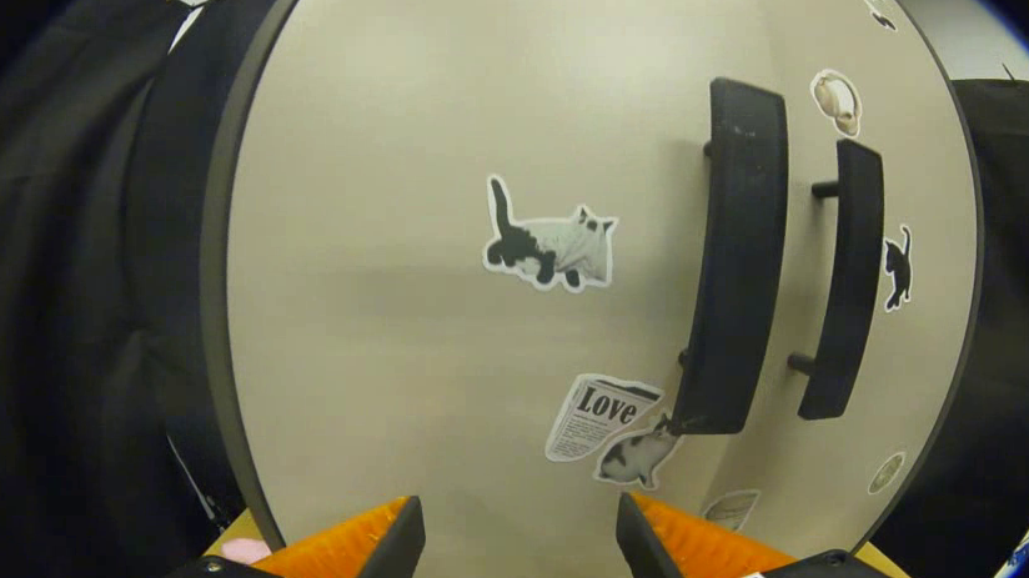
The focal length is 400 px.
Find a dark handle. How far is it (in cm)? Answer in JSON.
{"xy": [744, 232], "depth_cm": 11.7}
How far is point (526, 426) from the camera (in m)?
0.173
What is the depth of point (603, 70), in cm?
14.4
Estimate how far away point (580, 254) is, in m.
0.160
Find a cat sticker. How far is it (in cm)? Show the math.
Location: (551, 251)
Edge pixels: (493, 224), (613, 264)
Size in the image = √((613 - 493)² + (264 - 224)²) = 126 px
Actual size ≈ 5.2 cm
Distance from the camera = focal length × actual size / size in the image = 400 × 5.2 / 126 = 16.5 cm
